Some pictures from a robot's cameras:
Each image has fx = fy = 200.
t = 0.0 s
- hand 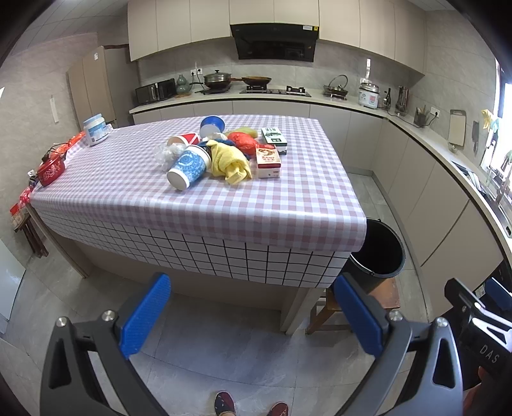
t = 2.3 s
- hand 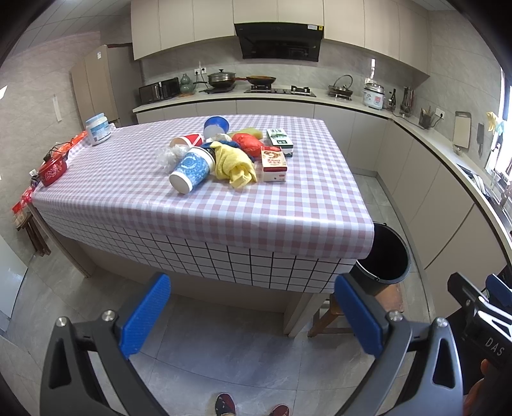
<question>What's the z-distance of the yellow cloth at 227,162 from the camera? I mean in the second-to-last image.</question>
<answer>Roughly 399 mm.</answer>
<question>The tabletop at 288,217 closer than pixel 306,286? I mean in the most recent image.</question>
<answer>yes</answer>
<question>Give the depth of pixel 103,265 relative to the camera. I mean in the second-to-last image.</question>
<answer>1138 mm from the camera.</answer>
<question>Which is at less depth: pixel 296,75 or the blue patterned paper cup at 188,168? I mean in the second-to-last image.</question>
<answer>The blue patterned paper cup at 188,168 is nearer.</answer>
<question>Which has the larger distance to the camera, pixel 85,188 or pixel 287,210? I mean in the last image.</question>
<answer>Pixel 85,188 is more distant.</answer>
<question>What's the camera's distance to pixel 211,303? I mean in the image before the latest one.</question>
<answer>Estimated at 1079 mm.</answer>
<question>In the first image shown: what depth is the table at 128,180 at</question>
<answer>Somewhere near 454 mm.</answer>
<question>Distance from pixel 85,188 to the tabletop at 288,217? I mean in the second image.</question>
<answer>Roughly 606 mm in a straight line.</answer>
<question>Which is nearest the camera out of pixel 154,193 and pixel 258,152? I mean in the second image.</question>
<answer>Should be pixel 154,193.</answer>
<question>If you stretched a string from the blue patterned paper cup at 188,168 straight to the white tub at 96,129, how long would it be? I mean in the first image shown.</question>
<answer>880 mm</answer>
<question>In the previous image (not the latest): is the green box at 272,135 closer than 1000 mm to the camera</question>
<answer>yes</answer>
